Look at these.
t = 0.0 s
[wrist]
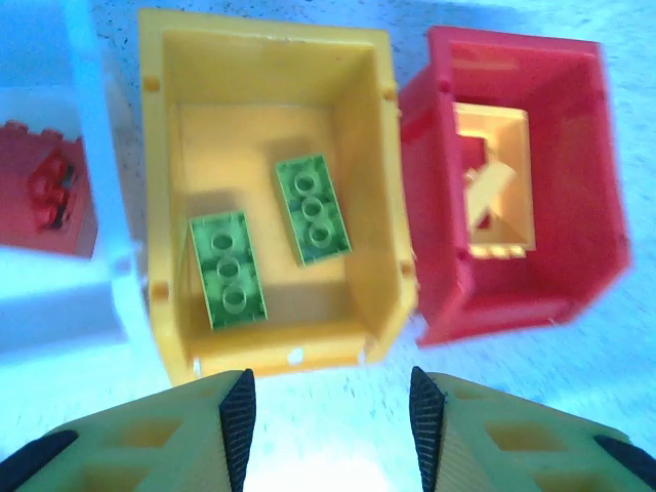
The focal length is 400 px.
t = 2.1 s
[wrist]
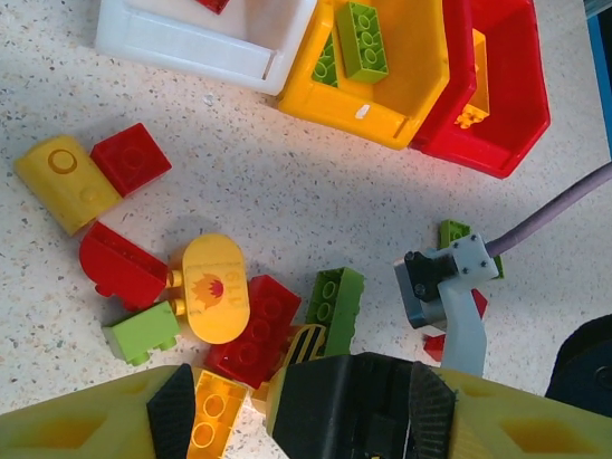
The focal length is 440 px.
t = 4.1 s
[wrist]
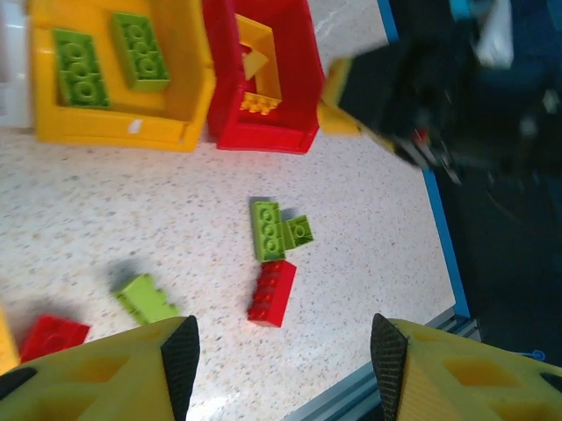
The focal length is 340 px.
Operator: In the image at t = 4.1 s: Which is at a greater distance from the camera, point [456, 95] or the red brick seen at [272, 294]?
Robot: red brick seen at [272, 294]
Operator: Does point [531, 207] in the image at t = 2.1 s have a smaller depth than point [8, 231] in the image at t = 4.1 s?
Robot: No
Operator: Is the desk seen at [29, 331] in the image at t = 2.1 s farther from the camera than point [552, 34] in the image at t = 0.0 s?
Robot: No
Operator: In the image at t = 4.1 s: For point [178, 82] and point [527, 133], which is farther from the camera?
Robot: point [178, 82]
